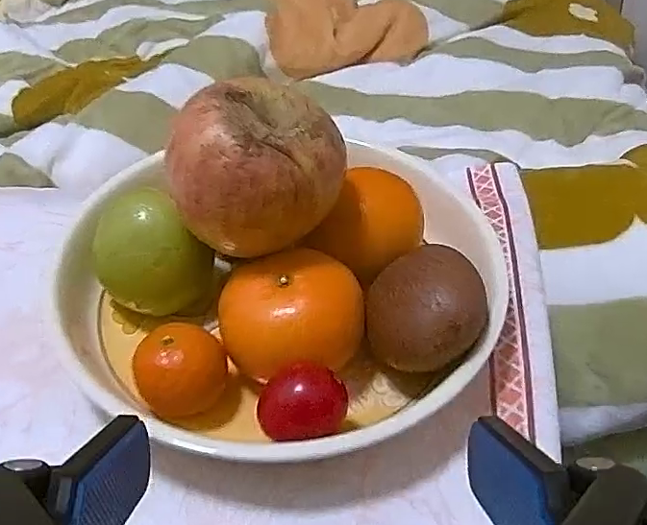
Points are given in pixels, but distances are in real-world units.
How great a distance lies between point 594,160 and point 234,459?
0.599 meters

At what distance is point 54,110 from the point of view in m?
0.791

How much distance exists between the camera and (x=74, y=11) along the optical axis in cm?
99.2

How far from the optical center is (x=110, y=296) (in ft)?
1.068

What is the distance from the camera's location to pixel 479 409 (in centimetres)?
28.9

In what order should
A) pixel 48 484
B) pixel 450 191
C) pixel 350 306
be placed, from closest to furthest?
pixel 48 484, pixel 350 306, pixel 450 191

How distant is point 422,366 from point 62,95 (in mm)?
666

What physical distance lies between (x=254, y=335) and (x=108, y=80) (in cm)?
62.0

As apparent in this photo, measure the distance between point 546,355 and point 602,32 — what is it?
0.836 metres

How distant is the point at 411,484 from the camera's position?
0.267 metres

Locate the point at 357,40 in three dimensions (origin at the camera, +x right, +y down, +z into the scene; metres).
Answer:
(0.044, -0.284, 0.892)

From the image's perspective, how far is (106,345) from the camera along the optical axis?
30.6cm

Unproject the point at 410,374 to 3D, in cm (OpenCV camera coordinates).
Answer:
(3.6, 4.7, 29.6)

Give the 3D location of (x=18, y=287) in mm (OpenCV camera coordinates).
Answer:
(-153, 13, 340)

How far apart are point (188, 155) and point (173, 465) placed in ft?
0.394

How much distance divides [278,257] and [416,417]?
0.083 m

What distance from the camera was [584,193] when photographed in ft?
1.777

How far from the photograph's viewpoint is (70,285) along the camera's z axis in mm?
304

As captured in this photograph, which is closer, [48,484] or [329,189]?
[48,484]

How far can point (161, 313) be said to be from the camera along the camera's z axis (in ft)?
1.010

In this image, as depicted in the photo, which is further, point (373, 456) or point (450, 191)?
point (450, 191)

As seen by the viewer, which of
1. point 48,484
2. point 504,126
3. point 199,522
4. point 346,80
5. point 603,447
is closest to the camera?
point 48,484

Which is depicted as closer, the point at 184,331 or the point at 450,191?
the point at 184,331
